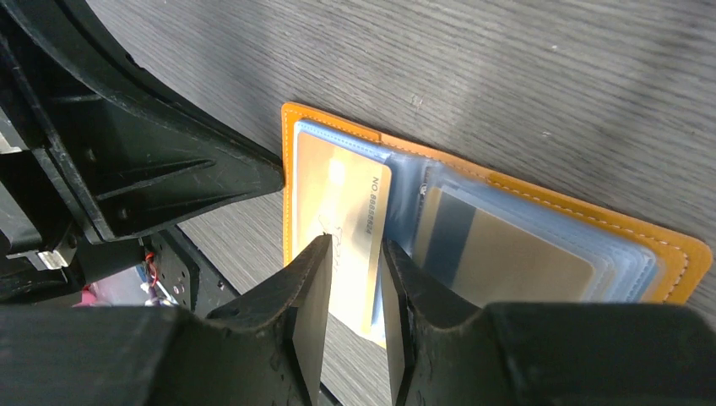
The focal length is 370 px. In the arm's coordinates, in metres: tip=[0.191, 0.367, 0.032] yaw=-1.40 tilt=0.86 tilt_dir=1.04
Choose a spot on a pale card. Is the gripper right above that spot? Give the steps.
Pale card: at (342, 199)
Going straight down, the gripper lands at: (363, 240)
Gap right in the image ≈ -0.011 m
Gap up in the image ≈ 0.016 m
Image right, in the arm's axes = (cos(yaw), sin(yaw)) = (cos(-1.40), sin(-1.40)) = (0.170, -0.985)
Image up, in the arm's axes = (-sin(yaw), cos(yaw)) = (0.985, 0.170)
Move = gap right × image right + gap up × image up = -0.011 × (0.170, -0.985) + 0.016 × (0.985, 0.170) = (0.014, 0.014) m
Goal = tip + move = (0.191, 0.367) + (0.014, 0.014) = (0.205, 0.381) m
Length of the move = √(0.014² + 0.014²) = 0.01980 m
Lined up (within 0.02 m)? 0.01980 < 0.02, so yes
